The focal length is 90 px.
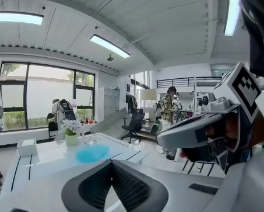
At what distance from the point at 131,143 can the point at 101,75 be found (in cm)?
302.9

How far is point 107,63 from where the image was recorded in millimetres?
3413

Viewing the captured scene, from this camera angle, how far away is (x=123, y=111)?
398.8cm

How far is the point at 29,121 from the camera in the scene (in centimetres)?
153.2

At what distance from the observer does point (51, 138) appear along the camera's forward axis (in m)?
1.866

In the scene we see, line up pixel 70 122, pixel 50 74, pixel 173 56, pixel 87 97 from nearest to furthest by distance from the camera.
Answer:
pixel 70 122 → pixel 50 74 → pixel 173 56 → pixel 87 97

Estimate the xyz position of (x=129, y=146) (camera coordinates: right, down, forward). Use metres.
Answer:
(-0.009, 0.306, 0.625)

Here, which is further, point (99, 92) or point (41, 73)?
point (99, 92)

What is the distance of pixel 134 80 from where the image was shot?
5.746 metres

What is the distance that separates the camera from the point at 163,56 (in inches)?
118.88

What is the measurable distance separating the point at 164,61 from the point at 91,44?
2538 millimetres

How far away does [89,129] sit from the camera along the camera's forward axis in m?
3.073

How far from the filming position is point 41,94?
1895 millimetres

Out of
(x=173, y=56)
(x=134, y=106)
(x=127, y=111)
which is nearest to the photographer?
(x=173, y=56)

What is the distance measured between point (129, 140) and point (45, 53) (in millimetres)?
3820

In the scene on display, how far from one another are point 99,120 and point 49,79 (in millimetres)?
2435

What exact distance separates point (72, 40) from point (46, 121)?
2.623 meters

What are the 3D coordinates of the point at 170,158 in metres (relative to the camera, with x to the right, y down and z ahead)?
(0.897, 1.102, 1.747)

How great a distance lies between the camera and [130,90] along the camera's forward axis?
5.383m

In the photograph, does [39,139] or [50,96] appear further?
[50,96]

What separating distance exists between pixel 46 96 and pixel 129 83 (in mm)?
4281

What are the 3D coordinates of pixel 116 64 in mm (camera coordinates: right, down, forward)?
(-610, -1782, 3604)

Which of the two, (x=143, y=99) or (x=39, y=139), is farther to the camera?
(x=143, y=99)
